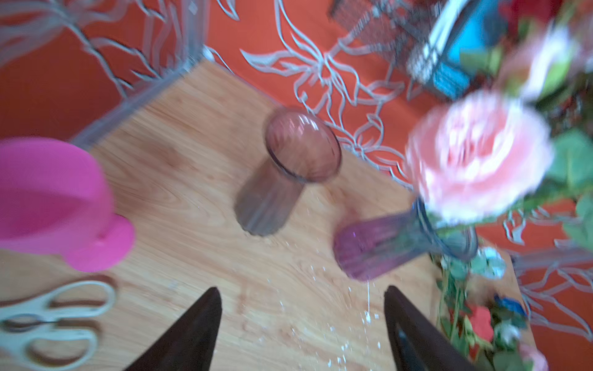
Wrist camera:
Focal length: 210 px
the purple vase @ column 378, row 244 horizontal side vs hand: Right.
the purple vase @ column 378, row 244 offset from the fingertips along pointing direction: 19.5 centimetres.
